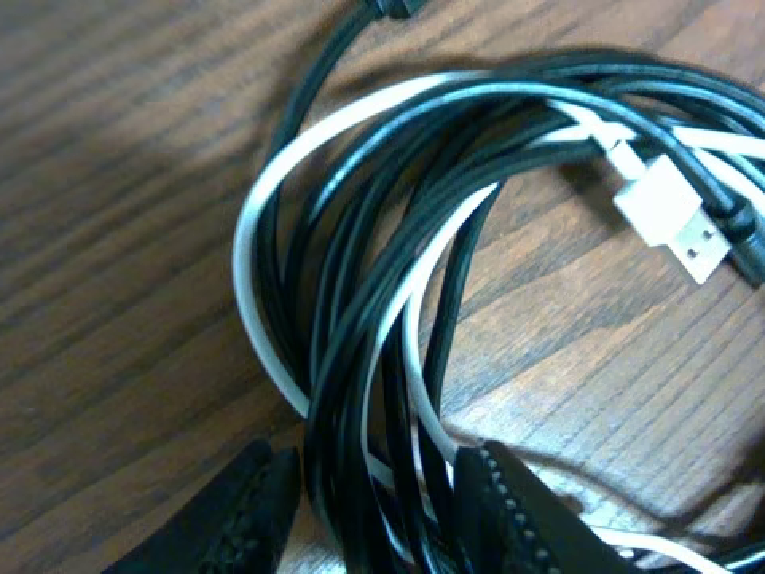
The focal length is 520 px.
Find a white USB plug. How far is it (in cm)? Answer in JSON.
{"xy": [657, 201], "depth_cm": 10.7}
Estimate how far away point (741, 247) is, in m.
0.118
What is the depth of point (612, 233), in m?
0.128
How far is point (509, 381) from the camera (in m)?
0.120
